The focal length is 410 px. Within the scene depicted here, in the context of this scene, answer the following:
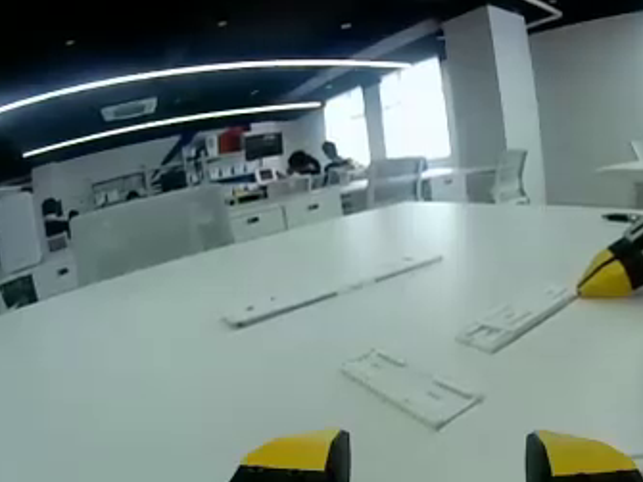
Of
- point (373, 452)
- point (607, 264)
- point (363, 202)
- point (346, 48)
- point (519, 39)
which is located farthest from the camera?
point (346, 48)

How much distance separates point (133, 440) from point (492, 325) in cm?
29.4

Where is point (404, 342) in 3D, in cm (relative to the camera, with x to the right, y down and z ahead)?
(6.5, 8.2, 31.5)

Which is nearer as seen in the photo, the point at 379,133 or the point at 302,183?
the point at 302,183

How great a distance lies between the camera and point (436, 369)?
26.2 centimetres

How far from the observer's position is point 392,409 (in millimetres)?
228

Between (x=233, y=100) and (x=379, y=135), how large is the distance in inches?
97.45

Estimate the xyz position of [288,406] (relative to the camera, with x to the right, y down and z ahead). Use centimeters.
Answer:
(-2.6, 10.8, 25.6)

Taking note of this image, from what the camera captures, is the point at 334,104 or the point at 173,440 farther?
the point at 334,104

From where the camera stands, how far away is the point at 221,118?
247.52 inches

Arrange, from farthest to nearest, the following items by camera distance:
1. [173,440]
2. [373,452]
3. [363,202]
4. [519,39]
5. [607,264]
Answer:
[519,39], [363,202], [607,264], [173,440], [373,452]

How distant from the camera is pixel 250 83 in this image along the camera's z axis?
575.9 cm

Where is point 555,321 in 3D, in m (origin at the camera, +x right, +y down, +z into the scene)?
(0.190, 0.067, 0.289)

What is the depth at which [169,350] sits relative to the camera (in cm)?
39.6

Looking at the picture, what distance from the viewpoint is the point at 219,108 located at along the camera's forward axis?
6.267 metres

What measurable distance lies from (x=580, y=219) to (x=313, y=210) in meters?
2.058

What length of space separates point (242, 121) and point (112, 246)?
5.718 metres

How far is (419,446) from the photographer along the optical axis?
18.8cm

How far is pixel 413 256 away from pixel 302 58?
5081 mm

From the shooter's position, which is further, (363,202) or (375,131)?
(375,131)

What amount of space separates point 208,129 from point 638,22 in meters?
6.285

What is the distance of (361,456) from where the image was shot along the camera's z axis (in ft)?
0.628

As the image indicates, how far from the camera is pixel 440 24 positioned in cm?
407.3
